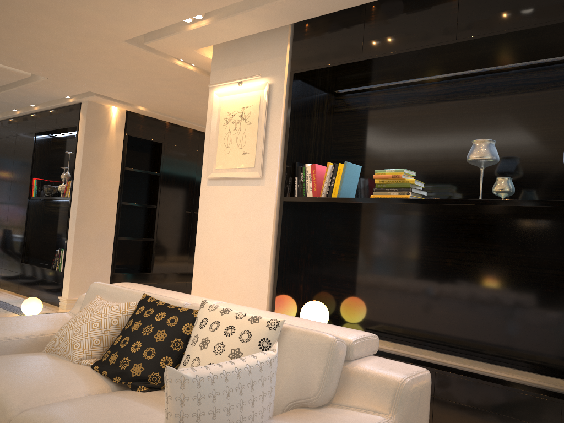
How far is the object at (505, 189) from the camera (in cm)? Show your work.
Edge pixels: (492, 188), (514, 188)
Actual size ≈ 13.3 cm
Apparent size = 514 - 492 = 22 px
Focal length ≈ 490 px
Distance from the camera = focal length * actual size / apparent size = 490 * 13.3 / 22 = 296.2 cm
